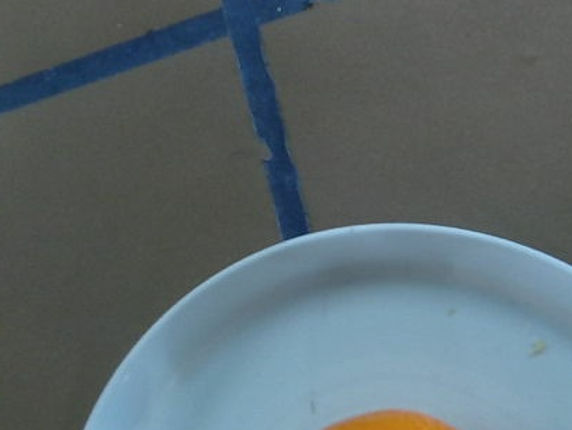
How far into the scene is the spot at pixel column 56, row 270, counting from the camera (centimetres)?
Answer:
21.7 centimetres
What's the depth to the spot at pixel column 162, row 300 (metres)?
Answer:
0.208 metres
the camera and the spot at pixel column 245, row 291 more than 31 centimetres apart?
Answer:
no
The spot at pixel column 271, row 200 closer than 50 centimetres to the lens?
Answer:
yes
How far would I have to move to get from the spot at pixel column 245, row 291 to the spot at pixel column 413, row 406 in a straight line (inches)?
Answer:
2.3 inches
